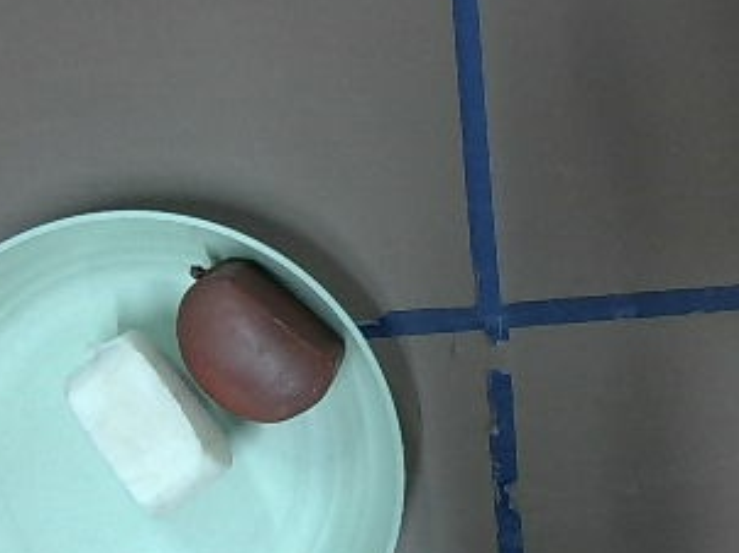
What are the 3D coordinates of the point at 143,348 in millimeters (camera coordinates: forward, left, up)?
(416, 81, -26)

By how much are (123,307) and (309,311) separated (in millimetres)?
75

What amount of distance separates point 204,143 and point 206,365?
0.302 ft

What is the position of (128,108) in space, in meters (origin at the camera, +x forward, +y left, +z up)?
(0.449, 0.094, 0.066)

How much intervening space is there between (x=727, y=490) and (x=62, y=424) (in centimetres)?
26.5

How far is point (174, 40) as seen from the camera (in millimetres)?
447

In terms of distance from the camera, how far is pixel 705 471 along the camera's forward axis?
0.451m

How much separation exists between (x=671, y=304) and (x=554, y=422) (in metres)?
0.066

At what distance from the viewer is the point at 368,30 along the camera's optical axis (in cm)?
44.4

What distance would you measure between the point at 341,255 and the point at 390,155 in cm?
4.4

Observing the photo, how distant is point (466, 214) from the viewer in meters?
0.448

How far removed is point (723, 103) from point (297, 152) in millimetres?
170

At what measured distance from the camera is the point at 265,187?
17.70 inches

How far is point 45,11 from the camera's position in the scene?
44.7 cm

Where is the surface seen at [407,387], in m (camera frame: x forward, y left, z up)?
(0.453, -0.015, -0.044)

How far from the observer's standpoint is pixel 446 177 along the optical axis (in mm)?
447

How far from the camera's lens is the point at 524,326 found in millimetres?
450

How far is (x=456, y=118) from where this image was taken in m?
0.445
